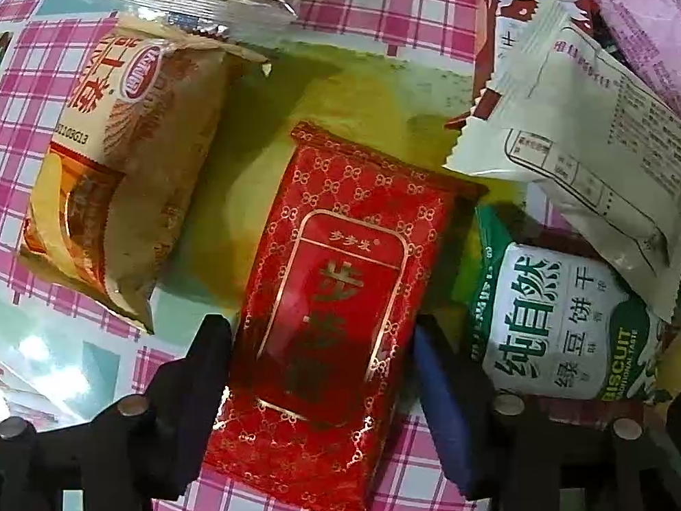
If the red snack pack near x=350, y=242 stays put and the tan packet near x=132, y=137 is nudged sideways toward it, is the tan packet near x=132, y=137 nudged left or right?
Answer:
right
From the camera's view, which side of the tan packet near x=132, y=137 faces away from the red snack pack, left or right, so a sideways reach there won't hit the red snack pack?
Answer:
left
